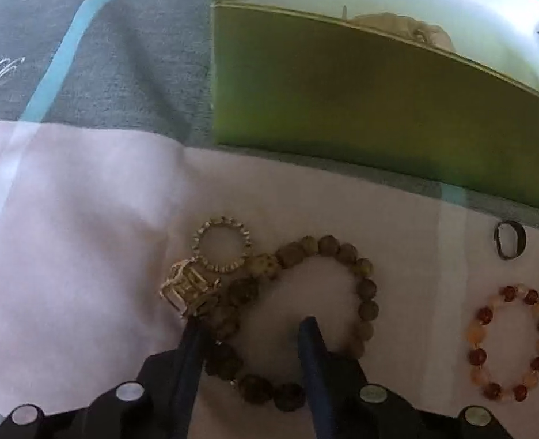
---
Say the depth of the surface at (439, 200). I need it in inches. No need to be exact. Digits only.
6
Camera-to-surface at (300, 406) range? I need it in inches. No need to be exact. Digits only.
4
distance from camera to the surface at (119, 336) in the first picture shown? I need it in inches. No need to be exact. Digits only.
5
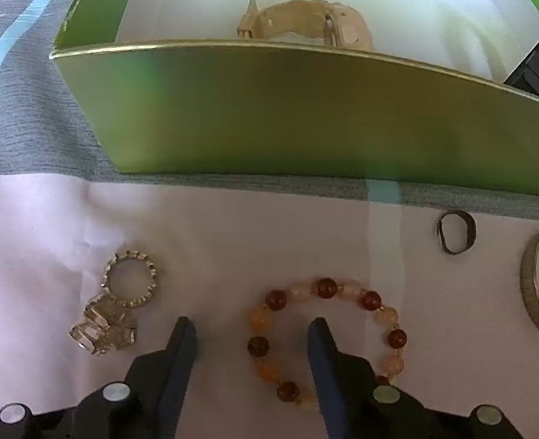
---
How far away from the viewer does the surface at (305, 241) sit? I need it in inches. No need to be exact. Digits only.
5
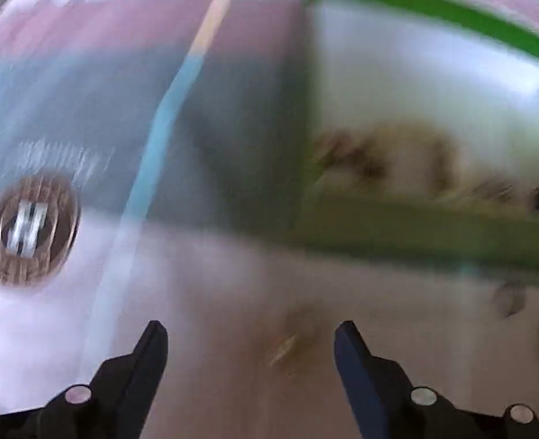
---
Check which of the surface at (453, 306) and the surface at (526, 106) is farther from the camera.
surface at (526, 106)
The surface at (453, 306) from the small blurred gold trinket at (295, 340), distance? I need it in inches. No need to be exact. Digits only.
4
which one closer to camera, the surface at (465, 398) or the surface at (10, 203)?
surface at (465, 398)
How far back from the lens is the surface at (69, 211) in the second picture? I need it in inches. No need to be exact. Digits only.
5
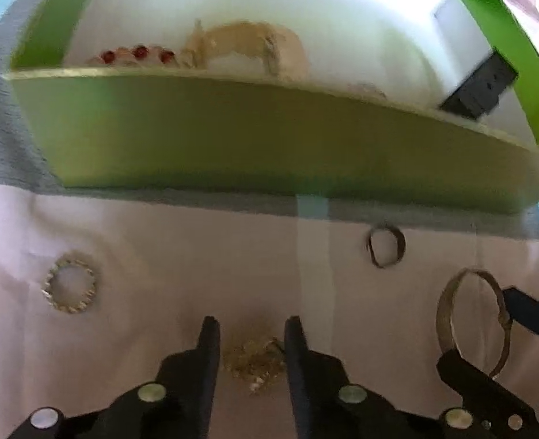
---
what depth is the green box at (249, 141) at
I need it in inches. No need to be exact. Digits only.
5
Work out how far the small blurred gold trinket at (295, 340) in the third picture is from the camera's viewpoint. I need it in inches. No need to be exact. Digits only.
7
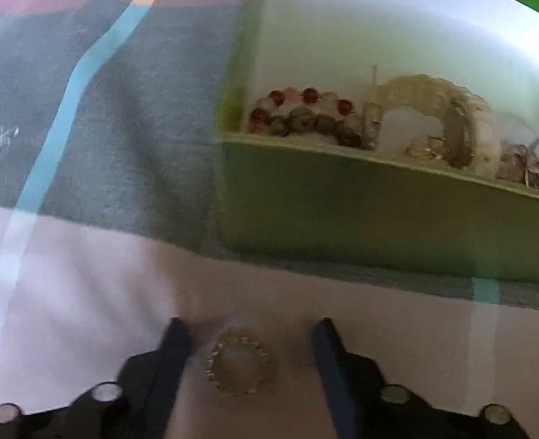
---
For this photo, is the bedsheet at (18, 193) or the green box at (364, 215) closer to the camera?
green box
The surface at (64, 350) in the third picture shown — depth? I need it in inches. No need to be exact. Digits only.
6
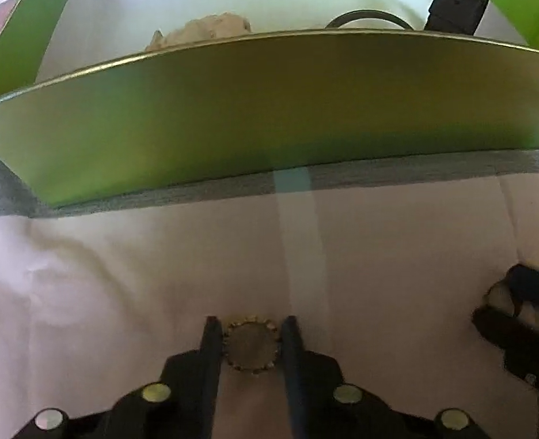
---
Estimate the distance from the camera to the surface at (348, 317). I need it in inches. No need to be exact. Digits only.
5
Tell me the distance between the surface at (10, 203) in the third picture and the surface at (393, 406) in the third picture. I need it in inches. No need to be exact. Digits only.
10
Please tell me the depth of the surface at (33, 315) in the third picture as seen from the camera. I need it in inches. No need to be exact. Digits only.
7
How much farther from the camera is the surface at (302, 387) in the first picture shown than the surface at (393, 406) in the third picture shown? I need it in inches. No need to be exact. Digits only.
2
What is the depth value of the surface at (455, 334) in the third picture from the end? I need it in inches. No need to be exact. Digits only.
6
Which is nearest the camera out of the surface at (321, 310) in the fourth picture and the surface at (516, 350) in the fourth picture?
surface at (321, 310) in the fourth picture
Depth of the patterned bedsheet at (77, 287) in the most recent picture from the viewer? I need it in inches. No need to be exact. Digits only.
5
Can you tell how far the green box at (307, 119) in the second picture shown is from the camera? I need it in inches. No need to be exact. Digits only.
4
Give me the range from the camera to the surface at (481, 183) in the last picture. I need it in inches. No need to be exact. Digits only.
6
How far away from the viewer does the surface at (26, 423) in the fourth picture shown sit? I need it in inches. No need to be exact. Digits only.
2
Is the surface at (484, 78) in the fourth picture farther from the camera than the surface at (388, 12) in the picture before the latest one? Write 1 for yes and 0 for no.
0
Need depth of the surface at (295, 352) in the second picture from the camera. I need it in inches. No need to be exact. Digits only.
5
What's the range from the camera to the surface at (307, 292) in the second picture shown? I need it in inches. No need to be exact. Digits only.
5
